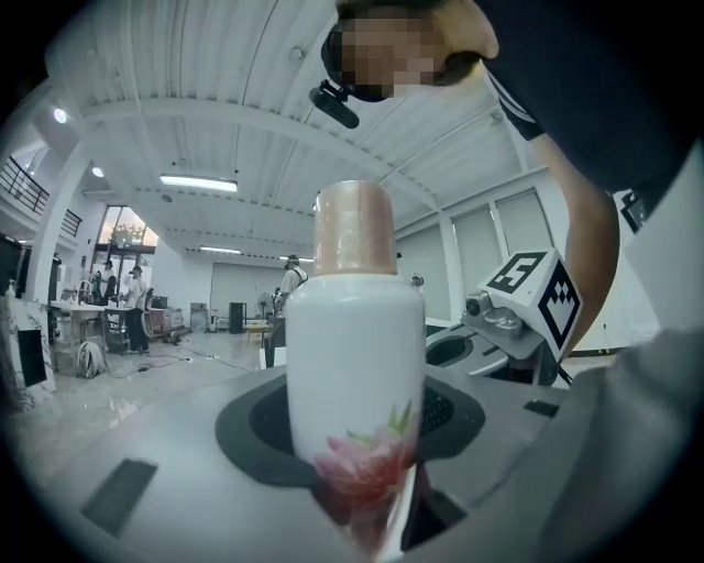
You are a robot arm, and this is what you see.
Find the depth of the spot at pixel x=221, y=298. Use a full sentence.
The distance from the camera to the spot at pixel x=221, y=298 comes out to 4.70 m.
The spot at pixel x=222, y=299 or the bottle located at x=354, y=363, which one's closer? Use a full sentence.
Of the bottle located at x=354, y=363 and the spot at pixel x=222, y=299, the lower depth value goes to the bottle located at x=354, y=363.
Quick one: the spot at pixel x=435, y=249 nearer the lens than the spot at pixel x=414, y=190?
Nope.
